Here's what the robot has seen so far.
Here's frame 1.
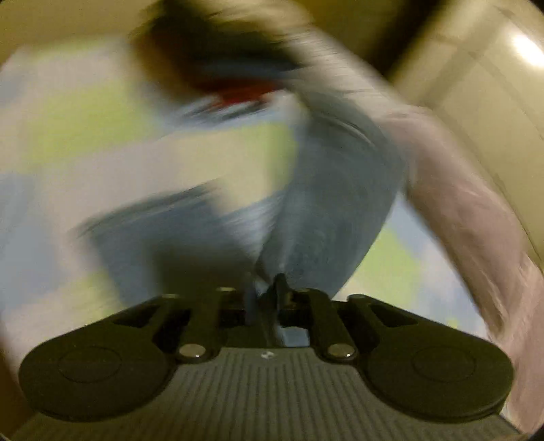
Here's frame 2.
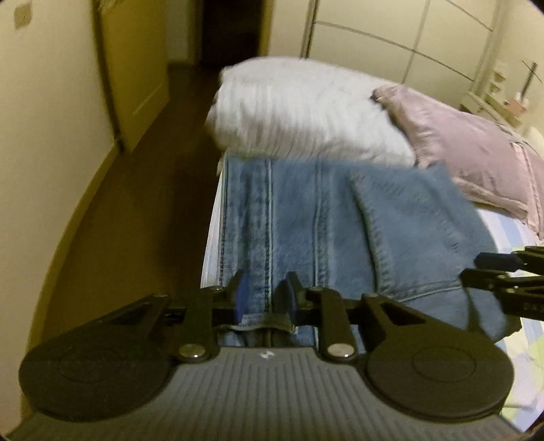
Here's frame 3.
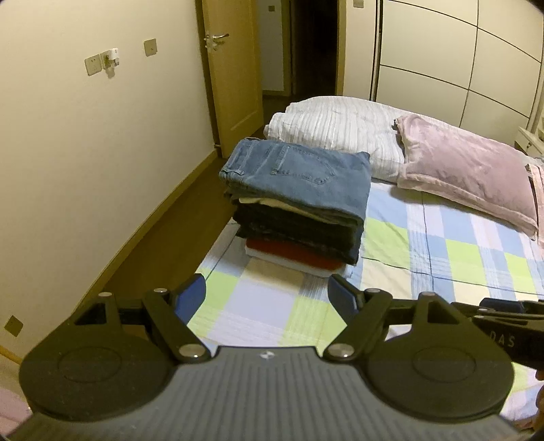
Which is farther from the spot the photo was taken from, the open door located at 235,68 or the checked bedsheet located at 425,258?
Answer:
open door
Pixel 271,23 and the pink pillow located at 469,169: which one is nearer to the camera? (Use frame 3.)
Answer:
pink pillow located at 469,169
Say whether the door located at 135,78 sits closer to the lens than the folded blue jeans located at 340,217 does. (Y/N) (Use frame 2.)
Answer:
N.
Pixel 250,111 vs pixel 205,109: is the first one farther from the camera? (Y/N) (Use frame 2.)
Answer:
N.
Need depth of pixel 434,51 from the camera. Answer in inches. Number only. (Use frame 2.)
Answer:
55.9
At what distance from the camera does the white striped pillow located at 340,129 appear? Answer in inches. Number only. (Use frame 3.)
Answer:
35.8
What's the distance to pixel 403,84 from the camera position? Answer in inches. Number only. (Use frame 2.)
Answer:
67.9
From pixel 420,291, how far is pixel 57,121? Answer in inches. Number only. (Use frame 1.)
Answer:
23.3
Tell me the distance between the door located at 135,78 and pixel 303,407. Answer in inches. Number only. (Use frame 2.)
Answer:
65.2
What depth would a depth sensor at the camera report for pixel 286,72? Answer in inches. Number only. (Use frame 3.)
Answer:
114.5
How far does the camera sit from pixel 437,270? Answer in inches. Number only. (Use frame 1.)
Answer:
16.1
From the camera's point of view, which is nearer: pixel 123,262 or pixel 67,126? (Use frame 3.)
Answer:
pixel 67,126
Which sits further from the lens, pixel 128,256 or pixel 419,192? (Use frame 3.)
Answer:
pixel 128,256
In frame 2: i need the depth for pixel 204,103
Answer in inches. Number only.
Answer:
70.3
